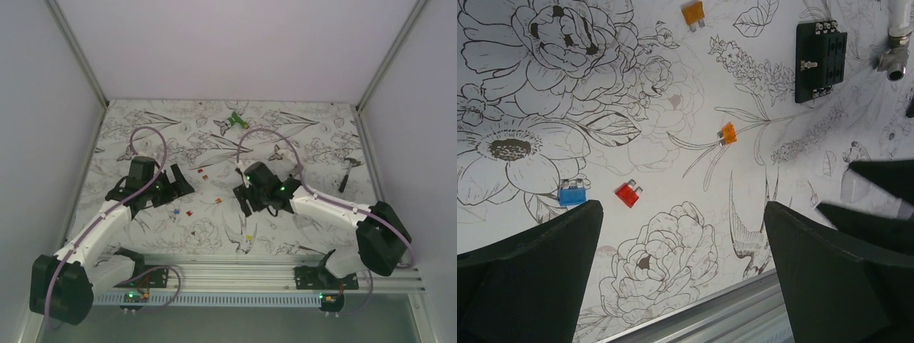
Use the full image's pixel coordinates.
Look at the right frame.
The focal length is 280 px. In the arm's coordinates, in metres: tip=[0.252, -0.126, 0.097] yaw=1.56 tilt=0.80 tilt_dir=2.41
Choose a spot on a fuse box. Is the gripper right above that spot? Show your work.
Fuse box: pixel (821, 61)
Spot straight below the gripper: (611, 165)
Gap right in the image ~ 0.241 m
Gap up in the image ~ 0.088 m
Image right, in the arm's axes = (cos(yaw), sin(yaw)) = (cos(1.56), sin(1.56)) = (0.011, 1.000)
Image up, in the arm's axes = (-sin(yaw), cos(yaw)) = (-1.000, 0.011)
Move = gap right * image right + gap up * image up = 0.241 * (0.011, 1.000) + 0.088 * (-1.000, 0.011) = (-0.085, 0.242) m
New position = tip + move = (0.252, -0.126) + (-0.085, 0.242) = (0.167, 0.116) m
Distance to move = sqrt((-0.085)**2 + 0.242**2) = 0.256 m
Lined up (within 0.02 m)? 0.256 >= 0.02, so no
